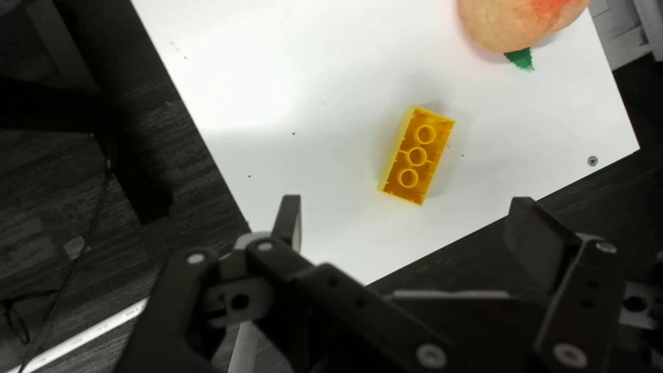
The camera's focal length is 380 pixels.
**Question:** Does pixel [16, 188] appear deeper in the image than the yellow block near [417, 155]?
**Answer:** Yes

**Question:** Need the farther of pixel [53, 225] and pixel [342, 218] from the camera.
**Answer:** pixel [53, 225]

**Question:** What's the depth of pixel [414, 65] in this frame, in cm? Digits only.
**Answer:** 28.6

